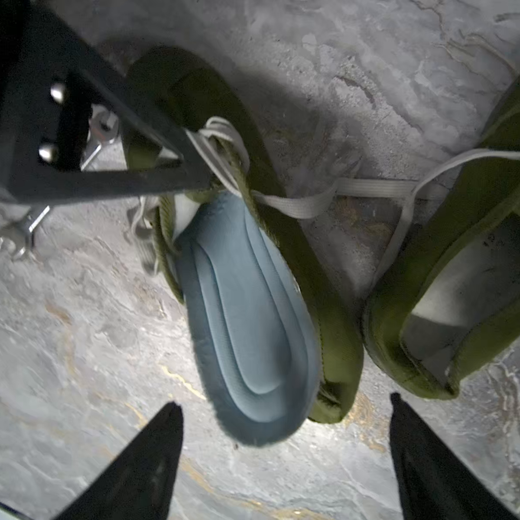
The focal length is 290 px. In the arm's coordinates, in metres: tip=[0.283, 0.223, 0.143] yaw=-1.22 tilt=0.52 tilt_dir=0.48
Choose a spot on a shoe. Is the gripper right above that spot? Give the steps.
Shoe: at (336, 346)
Going straight down, the gripper lands at: (301, 332)
Gap right in the image ≈ 0.023 m
Gap up in the image ≈ 0.002 m
Image right, in the arm's axes = (cos(yaw), sin(yaw)) = (cos(-1.22), sin(-1.22)) = (0.344, -0.939)
Image up, in the arm's axes = (-sin(yaw), cos(yaw)) = (0.939, 0.344)
Move = gap right * image right + gap up * image up = 0.023 * (0.344, -0.939) + 0.002 * (0.939, 0.344) = (0.010, -0.021) m
Goal = tip + move = (0.283, 0.223) + (0.010, -0.021) = (0.293, 0.202) m
Length of the move = sqrt(0.010^2 + (-0.021)^2) = 0.023 m
Lined up (within 0.02 m)? 0.023 >= 0.02, so no
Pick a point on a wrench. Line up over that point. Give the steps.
Wrench: at (19, 234)
Going straight down, the gripper lands at: (301, 332)
Gap right in the image ≈ -0.242 m
Gap up in the image ≈ 0.074 m
Image right, in the arm's axes = (cos(yaw), sin(yaw)) = (cos(-1.22), sin(-1.22)) = (0.344, -0.939)
Image up, in the arm's axes = (-sin(yaw), cos(yaw)) = (0.939, 0.344)
Move = gap right * image right + gap up * image up = -0.242 * (0.344, -0.939) + 0.074 * (0.939, 0.344) = (-0.014, 0.253) m
Goal = tip + move = (0.283, 0.223) + (-0.014, 0.253) = (0.269, 0.476) m
Length of the move = sqrt((-0.014)^2 + 0.253^2) = 0.253 m
Lined up before moving (within 0.02 m)? 0.253 >= 0.02, so no
